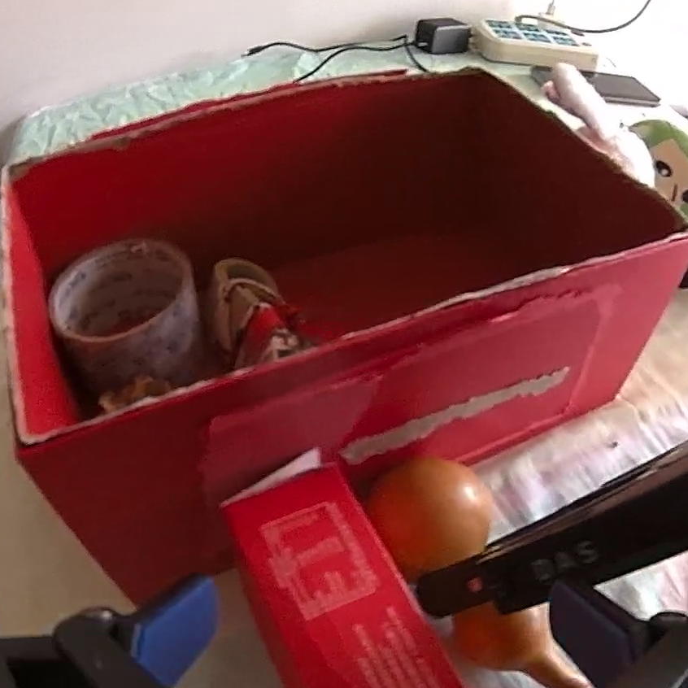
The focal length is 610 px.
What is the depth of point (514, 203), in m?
0.367
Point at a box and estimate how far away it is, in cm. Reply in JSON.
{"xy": [377, 219], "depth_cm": 40.1}
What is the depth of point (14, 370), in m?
0.169
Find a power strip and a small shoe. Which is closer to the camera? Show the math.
Power strip: at (503, 40), depth: about 64.0 cm
Small shoe: at (250, 319), depth: about 30.6 cm
Comparison: 30.6 < 64.0
Answer: small shoe
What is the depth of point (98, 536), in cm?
20.1
